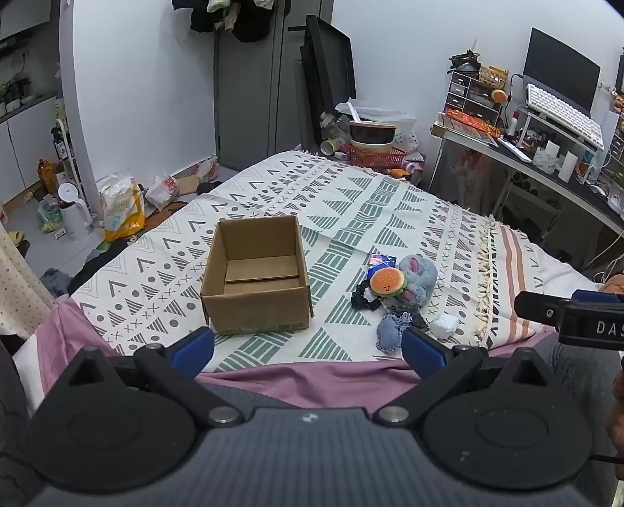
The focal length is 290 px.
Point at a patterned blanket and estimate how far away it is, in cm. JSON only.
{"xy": [351, 195], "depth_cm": 79.3}
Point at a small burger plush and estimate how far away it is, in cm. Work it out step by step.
Location: (388, 283)
Edge pixels: (370, 286), (405, 278)
Size in pixels = √((405 − 370)² + (286 − 278)²) = 36 px
Real size ≈ 6.2 cm
Distance = focal length × real size / size in pixels = 290 × 6.2 / 36 = 49.9 cm
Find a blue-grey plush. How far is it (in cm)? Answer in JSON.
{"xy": [419, 275], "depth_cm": 49.8}
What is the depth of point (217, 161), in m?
1.81
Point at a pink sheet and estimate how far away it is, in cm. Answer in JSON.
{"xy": [312, 384], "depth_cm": 37.0}
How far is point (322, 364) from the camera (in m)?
0.39
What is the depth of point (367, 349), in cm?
43.6
